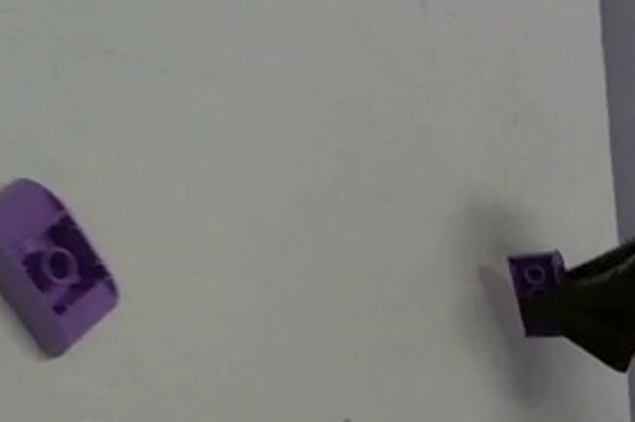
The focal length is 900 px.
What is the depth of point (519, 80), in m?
0.665
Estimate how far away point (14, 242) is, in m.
0.322
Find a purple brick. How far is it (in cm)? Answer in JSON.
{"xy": [26, 240], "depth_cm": 32.6}
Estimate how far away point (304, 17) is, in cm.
48.1
